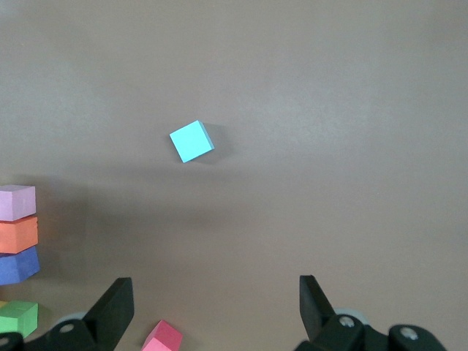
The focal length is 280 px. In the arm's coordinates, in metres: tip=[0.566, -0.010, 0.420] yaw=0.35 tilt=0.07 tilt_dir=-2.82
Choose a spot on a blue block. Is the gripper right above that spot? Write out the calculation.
Blue block: at (191, 139)
Spot straight below the gripper: (242, 182)
Error right in the image ≈ -0.090 m
Error up in the image ≈ 0.088 m
Image right, in the arm's axes = (cos(yaw), sin(yaw)) = (cos(0.35), sin(0.35)) = (0.939, 0.343)
Image up, in the arm's axes = (-sin(yaw), cos(yaw)) = (-0.343, 0.939)
Move = error right · image right + error up · image up = -0.090 · (0.939, 0.343) + 0.088 · (-0.343, 0.939) = (-0.115, 0.052) m
Goal = tip + move = (0.566, -0.010) + (-0.115, 0.052) = (0.451, 0.042) m
Length of the move = √((-0.115)² + 0.052²) = 0.126 m
Lined up (within 0.02 m)? 0.126 ≥ 0.02, so no
